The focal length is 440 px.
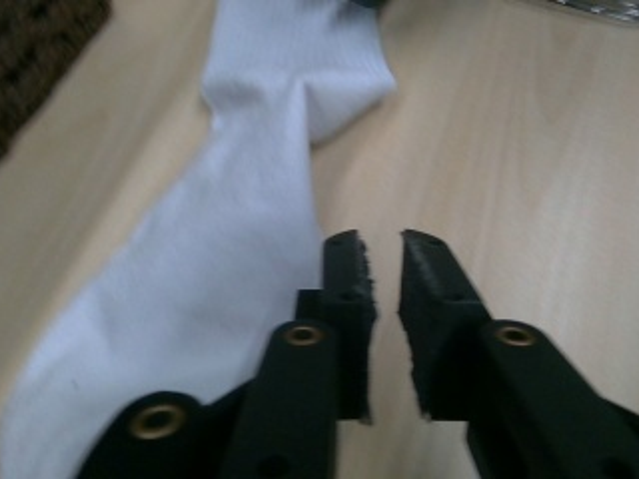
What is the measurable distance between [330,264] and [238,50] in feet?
0.423

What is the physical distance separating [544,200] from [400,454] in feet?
0.324

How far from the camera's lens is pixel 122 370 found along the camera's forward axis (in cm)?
11.4

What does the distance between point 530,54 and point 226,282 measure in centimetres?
15.5

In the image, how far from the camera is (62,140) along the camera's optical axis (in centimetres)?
17.2

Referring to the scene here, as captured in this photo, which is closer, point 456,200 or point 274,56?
point 456,200

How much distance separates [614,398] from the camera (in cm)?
12.3

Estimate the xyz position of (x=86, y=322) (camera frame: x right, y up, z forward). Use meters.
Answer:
(-0.065, -0.023, 0.124)

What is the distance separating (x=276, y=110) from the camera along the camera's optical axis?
0.168 m

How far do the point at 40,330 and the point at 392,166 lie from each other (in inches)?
5.12

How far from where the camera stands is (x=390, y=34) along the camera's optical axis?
186 millimetres

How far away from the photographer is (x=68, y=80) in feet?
0.604

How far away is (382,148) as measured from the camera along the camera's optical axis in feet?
0.535

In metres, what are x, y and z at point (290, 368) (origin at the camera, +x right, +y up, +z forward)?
(-0.004, -0.019, 0.063)

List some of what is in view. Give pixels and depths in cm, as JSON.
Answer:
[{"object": "sock", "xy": [240, 230], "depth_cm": 14.0}]

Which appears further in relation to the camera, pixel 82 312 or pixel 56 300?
pixel 56 300

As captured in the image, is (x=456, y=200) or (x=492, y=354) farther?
(x=456, y=200)

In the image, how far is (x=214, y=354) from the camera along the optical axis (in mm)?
118
